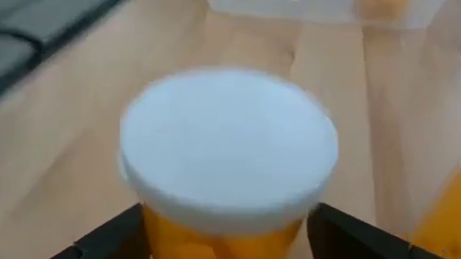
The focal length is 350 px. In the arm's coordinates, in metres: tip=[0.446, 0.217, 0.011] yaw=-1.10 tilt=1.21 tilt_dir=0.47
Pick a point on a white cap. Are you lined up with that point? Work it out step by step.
White cap: pixel (229, 147)
Spot straight below the gripper: (236, 215)
Gap right in the picture ≈ -0.005 m
Gap up in the picture ≈ -0.015 m (as if seen from straight overhead; perspective puts the point's pixel above the landing spot)
Picture right, in the arm's axes = (cos(yaw), sin(yaw)) = (cos(-1.10), sin(-1.10)) = (0.454, -0.891)
Picture up, in the arm's axes = (-sin(yaw), cos(yaw)) = (0.891, 0.454)
Move = gap right × picture right + gap up × picture up = -0.005 × (0.454, -0.891) + (-0.015) × (0.891, 0.454) = (-0.016, -0.002) m
Goal = tip + move = (0.446, 0.217) + (-0.016, -0.002) = (0.430, 0.215) m
Distance to move = √((-0.016)² + (-0.002)²) = 0.016 m
Lined up (within 0.02 m)? 0.016 < 0.02, so yes
